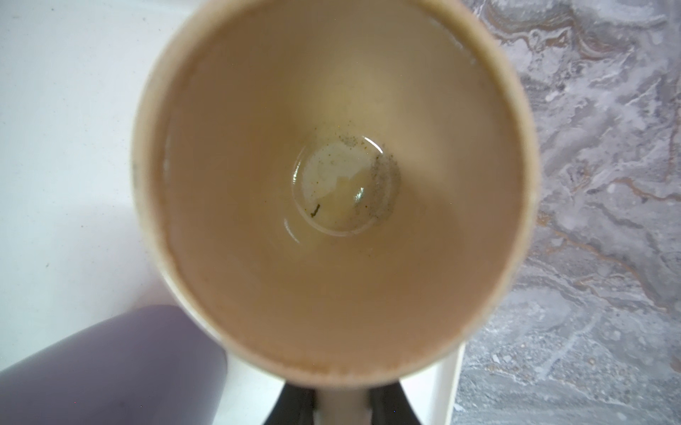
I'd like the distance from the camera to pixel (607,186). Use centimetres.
14.1 centimetres.
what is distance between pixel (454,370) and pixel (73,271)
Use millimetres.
231 millimetres.
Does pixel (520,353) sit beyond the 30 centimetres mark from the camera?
No.
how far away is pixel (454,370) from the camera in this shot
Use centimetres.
13.8 centimetres.
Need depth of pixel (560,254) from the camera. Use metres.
0.145 metres.
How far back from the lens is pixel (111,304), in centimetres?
14.4 centimetres.
